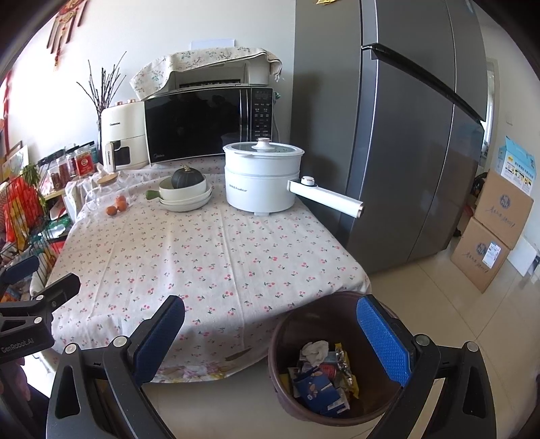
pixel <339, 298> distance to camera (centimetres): 38.8
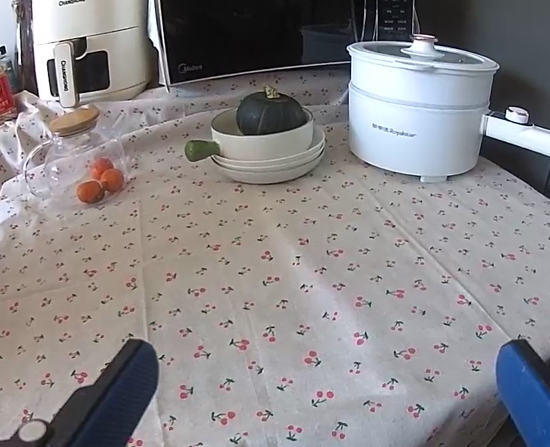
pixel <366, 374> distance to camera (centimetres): 29.8
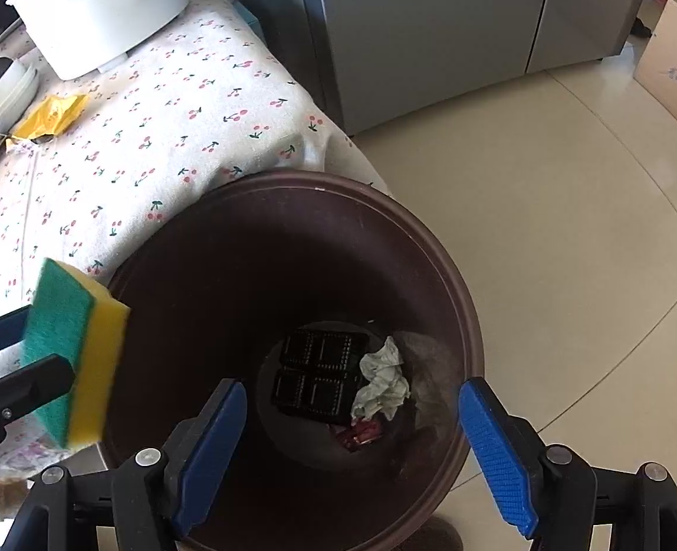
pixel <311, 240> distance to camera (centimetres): 29.8
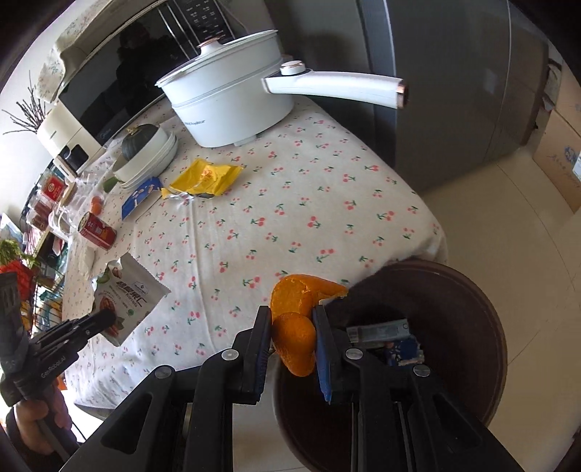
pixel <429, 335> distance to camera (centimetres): 30.4
